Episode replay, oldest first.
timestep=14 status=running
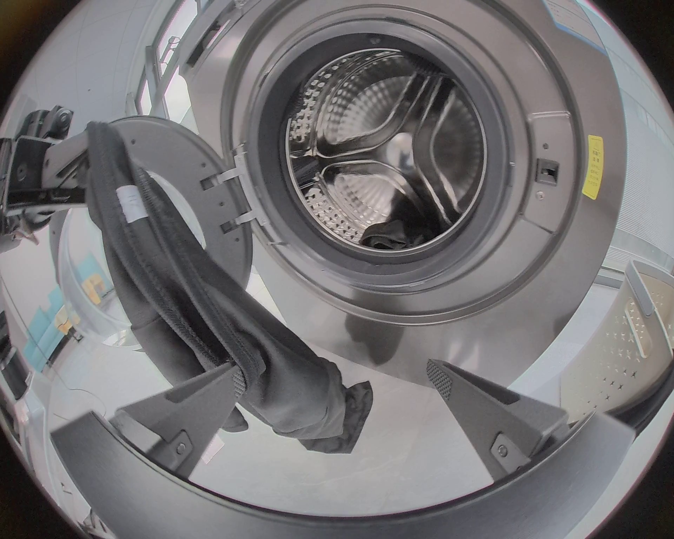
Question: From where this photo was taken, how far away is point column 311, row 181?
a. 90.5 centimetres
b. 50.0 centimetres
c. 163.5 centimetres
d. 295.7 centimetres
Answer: b

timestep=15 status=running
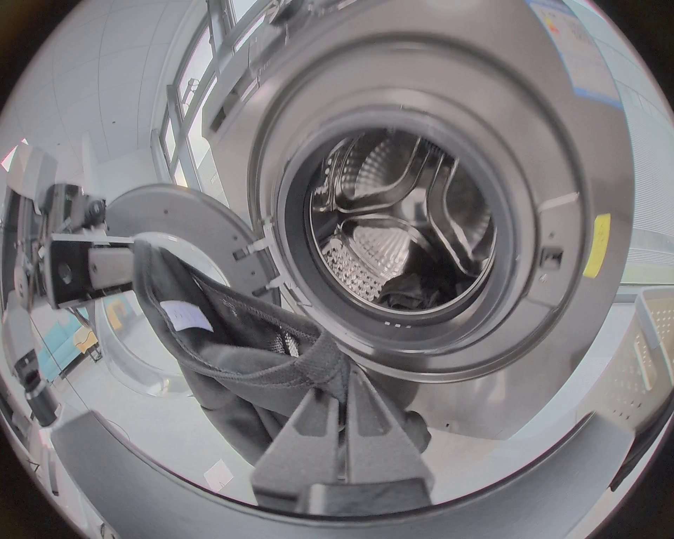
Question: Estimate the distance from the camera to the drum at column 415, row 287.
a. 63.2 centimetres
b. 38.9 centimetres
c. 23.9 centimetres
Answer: b

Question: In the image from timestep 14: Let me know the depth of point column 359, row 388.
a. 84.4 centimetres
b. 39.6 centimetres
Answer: b

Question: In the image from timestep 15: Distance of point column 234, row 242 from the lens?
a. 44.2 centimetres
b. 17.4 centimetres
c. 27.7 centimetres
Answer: c

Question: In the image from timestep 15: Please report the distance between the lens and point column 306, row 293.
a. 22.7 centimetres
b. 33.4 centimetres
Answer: b

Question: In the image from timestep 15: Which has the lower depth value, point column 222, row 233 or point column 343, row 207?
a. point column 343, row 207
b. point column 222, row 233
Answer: b

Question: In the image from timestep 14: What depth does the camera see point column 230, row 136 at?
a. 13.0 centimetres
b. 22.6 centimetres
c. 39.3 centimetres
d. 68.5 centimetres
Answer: b

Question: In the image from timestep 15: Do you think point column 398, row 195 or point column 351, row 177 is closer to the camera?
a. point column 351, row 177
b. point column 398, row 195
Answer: b

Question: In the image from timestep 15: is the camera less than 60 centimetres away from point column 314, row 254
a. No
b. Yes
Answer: b

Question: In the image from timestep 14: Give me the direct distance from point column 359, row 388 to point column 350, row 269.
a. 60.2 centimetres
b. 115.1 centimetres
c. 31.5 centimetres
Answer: c

